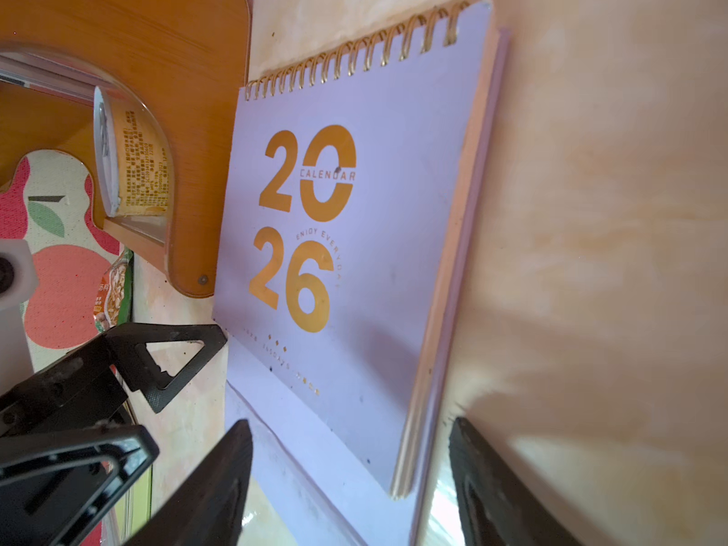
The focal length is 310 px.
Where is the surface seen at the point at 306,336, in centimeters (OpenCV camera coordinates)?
(-2.5, 2.6, 13.3)

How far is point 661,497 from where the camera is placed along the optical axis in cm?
7.1

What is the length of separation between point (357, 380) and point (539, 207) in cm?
7.9

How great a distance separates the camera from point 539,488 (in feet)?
0.283

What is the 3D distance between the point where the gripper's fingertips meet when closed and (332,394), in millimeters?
28

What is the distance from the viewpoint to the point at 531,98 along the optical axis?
8.6 cm

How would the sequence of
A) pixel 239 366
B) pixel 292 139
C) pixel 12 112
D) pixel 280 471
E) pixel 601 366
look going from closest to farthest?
pixel 601 366 → pixel 292 139 → pixel 280 471 → pixel 239 366 → pixel 12 112

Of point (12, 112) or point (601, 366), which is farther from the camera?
point (12, 112)

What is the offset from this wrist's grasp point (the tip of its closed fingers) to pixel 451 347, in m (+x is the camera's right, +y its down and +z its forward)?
(0.033, -0.025, 0.007)

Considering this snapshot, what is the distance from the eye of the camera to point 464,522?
9.4 cm

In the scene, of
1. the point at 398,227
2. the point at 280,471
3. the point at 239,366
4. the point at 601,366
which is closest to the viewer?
the point at 601,366

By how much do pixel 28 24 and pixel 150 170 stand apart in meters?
0.070

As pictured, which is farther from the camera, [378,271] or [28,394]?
[28,394]

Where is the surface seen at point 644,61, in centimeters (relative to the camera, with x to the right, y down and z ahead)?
(6.2, -4.4, 7.0)

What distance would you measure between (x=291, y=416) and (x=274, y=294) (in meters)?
0.058

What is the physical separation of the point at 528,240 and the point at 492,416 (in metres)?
0.050

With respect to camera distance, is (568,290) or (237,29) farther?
(237,29)

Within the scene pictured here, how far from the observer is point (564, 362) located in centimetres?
8.2

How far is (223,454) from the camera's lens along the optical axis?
80 mm

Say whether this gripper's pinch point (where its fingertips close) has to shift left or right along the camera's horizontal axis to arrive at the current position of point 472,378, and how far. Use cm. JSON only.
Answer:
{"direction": "right", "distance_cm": 3.8}

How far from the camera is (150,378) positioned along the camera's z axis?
0.191 meters

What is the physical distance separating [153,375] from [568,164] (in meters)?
0.236

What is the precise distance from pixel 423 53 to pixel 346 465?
14.7 centimetres

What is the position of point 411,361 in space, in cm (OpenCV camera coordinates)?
(1.5, 2.6, 9.8)

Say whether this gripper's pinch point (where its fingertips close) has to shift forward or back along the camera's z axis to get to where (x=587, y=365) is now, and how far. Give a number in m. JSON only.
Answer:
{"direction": "back", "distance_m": 0.018}

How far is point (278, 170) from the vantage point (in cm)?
14.5

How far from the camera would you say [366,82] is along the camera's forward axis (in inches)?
4.35
